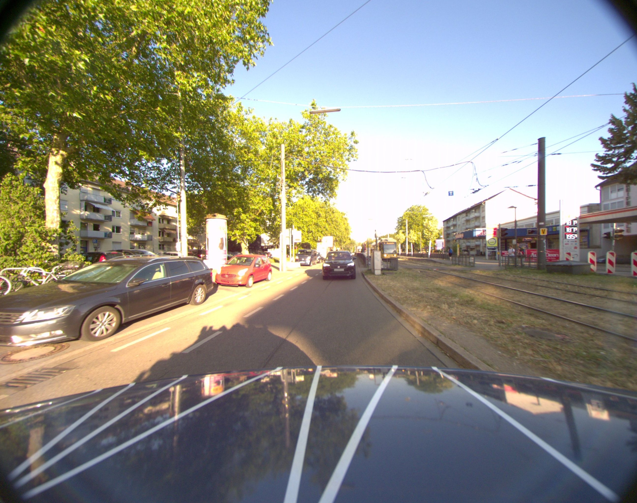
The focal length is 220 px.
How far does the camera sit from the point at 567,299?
23.3 feet

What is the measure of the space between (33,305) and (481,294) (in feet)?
37.6

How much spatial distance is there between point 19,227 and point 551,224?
60.3 metres

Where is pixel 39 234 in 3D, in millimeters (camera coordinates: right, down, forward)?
(-10003, -707, 7987)

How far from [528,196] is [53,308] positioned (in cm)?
8315

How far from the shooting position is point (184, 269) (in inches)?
254

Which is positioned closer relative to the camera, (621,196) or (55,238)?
(55,238)

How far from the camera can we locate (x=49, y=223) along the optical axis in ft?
28.5

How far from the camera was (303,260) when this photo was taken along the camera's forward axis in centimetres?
2442

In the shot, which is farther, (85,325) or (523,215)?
(523,215)

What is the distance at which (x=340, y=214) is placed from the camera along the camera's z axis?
59596 mm

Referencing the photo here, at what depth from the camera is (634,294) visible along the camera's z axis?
24.4 feet

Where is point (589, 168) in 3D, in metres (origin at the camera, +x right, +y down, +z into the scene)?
(11.21, -3.54, 9.29)

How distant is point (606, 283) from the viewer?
30.7 ft

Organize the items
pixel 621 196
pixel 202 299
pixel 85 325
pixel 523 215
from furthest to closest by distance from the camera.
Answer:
1. pixel 523 215
2. pixel 621 196
3. pixel 202 299
4. pixel 85 325

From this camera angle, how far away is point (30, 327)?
3440 millimetres

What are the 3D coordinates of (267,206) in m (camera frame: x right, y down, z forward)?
(-5.17, -4.67, 22.15)

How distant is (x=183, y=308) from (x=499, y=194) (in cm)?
7787

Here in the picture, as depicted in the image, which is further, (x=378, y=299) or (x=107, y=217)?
(x=107, y=217)

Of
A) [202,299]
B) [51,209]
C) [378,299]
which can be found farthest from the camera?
[51,209]

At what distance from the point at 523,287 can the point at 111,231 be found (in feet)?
171

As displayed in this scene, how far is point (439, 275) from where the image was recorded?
13985 millimetres

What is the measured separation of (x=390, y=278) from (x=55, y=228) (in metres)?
14.6
